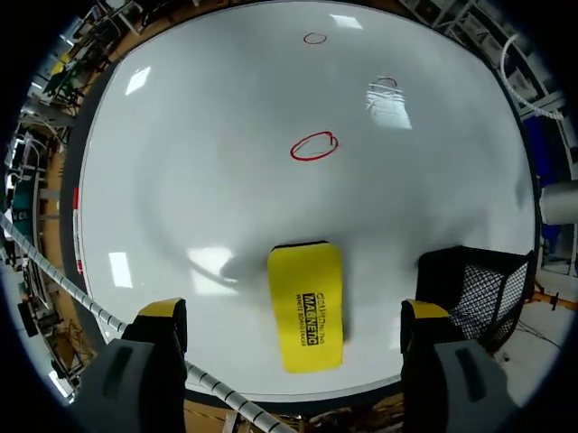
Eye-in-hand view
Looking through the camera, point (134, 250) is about 14.8 cm away.
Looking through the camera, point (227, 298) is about 14.9 cm away.
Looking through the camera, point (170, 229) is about 14.9 cm away.
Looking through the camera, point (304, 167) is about 14.9 cm away.
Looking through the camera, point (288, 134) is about 14.9 cm away.
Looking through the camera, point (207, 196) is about 14.9 cm away.
